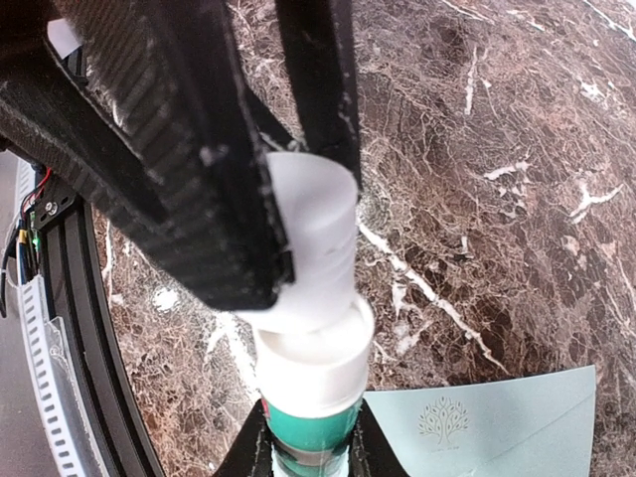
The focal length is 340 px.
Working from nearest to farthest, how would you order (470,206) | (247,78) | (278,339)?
(278,339) → (470,206) → (247,78)

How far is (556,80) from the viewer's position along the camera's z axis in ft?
0.733

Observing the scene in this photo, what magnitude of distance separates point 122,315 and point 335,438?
0.225 m

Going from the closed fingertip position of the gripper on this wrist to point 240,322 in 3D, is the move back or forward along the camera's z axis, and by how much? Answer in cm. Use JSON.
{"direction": "forward", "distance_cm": 12.2}

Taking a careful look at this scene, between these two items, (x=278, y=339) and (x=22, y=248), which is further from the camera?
(x=22, y=248)

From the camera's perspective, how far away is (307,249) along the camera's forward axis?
0.144 ft

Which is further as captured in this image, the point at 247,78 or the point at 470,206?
the point at 247,78

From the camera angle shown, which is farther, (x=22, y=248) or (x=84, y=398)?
(x=22, y=248)

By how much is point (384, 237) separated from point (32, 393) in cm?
34.5

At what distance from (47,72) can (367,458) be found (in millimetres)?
96

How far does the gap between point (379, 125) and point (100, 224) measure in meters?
0.248

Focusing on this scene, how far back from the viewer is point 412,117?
237 millimetres

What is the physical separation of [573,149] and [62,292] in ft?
1.476

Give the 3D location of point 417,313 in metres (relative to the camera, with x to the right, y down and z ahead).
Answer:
(0.066, 0.045, 0.197)

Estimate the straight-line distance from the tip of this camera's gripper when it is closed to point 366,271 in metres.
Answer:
0.126

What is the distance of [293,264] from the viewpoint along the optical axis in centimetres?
4.3

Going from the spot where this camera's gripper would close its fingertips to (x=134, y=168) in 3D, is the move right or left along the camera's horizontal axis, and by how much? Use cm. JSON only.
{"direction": "left", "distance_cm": 2.4}

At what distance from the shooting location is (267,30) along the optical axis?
298 mm

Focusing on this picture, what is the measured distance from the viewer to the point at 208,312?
0.728 ft

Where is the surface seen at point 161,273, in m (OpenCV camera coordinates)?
(-0.110, 0.026, 0.237)

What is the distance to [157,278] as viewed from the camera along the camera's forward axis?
0.237 m

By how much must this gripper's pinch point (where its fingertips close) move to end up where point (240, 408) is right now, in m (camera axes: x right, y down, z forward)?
(-0.044, 0.057, 0.105)

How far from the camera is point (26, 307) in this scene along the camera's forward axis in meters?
0.255

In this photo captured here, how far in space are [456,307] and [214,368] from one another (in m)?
0.160

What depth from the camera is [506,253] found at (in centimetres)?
19.5

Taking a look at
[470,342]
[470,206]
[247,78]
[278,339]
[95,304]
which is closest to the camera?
[278,339]

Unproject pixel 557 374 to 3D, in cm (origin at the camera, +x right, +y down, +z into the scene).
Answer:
(15.8, 8.5, 16.4)
